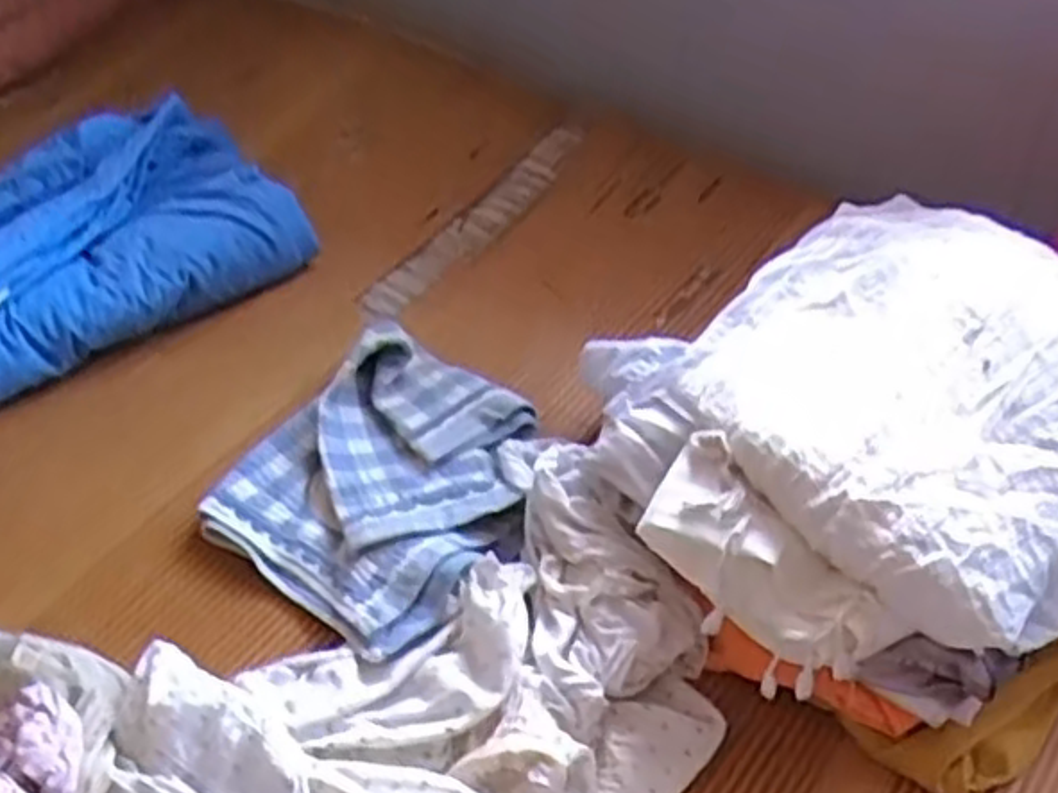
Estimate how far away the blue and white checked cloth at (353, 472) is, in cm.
88.6
